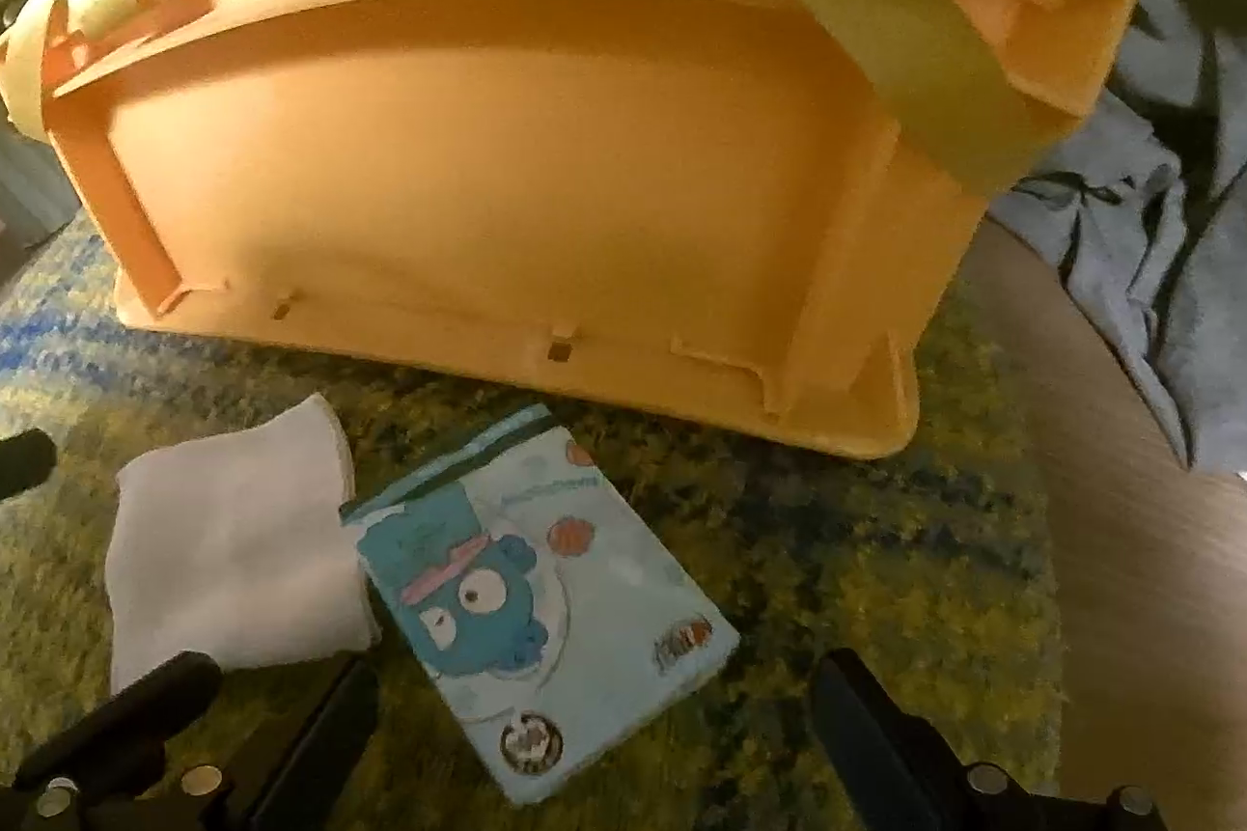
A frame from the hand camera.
Input: Would the light blue printed packet at 553,623 go between two walls 8 centimetres apart? Write 1 for yes and 0 for no.
Output: 1
Input: Depth of the light blue printed packet at 553,623 from the viewer?
Output: ~10.3 centimetres
Input: What distance separates the light blue printed packet at 553,623 from the orange crate at 618,174?
Output: ~8.7 centimetres
